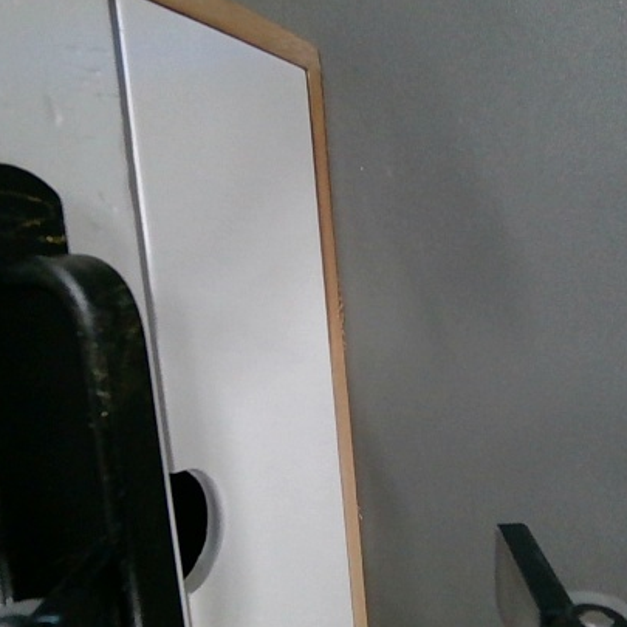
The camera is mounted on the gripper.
Aligning with the handle at pixel <37, 424>. Lateral correction? Vertical correction? Round it. Reply in plain English. Lining the jaws up with the handle at pixel <37, 424> requires a translation of 6cm to the left and 5cm up.
